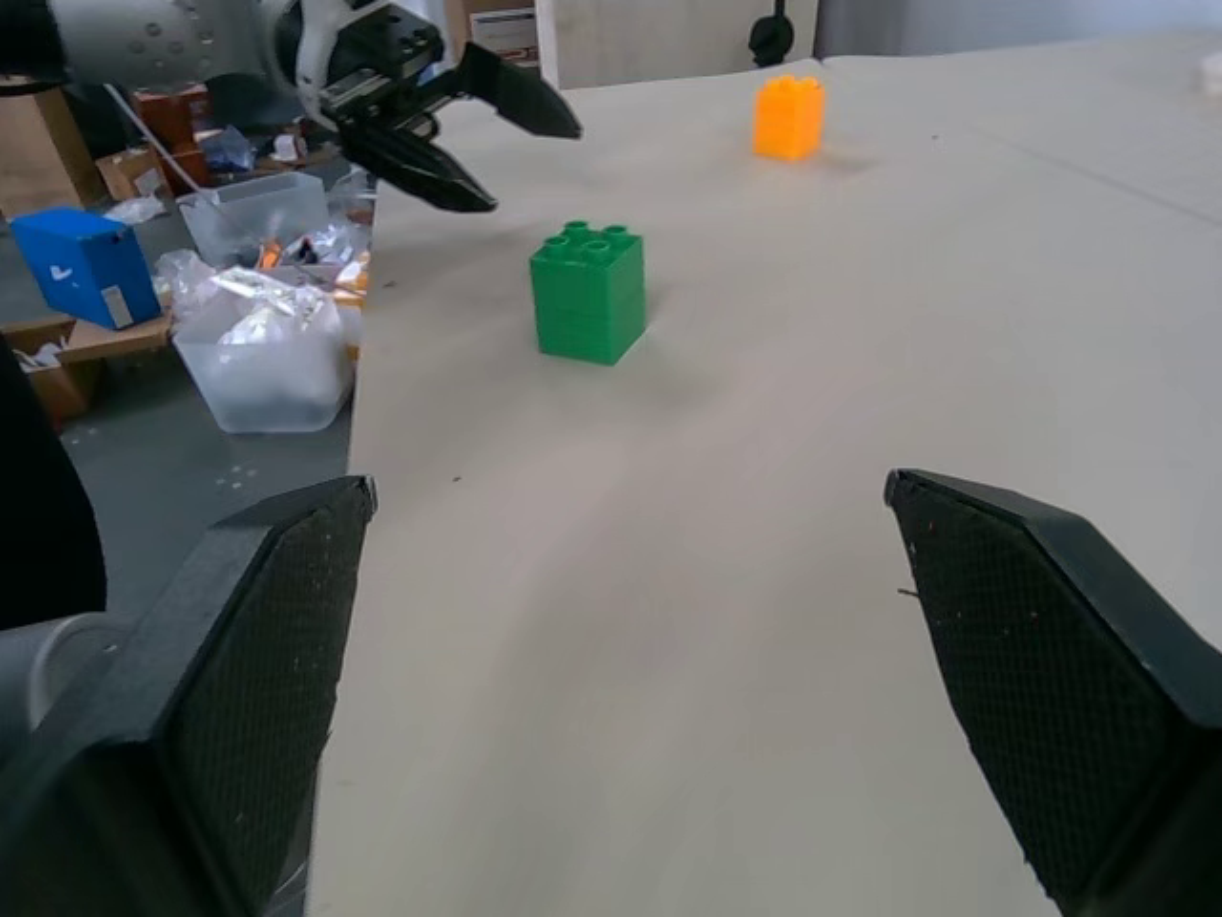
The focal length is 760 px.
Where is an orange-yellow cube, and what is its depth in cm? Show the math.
Pixel: (787, 104)
Opposite edges: (785, 159), (792, 77)
Apparent size = √((792 - 785)² + (159 - 77)²) = 82 px
True size ≈ 4.6 cm
Depth = focal length × true size / apparent size = 760 × 4.6 / 82 = 42.6 cm
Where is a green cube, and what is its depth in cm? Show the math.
Pixel: (587, 272)
Opposite edges: (588, 228), (588, 360)
Apparent size = 360 - 228 = 132 px
True size ≈ 4.7 cm
Depth = focal length × true size / apparent size = 760 × 4.7 / 132 = 27.1 cm
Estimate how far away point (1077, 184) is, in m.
0.391
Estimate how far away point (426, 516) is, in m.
0.208
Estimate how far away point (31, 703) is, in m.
0.264
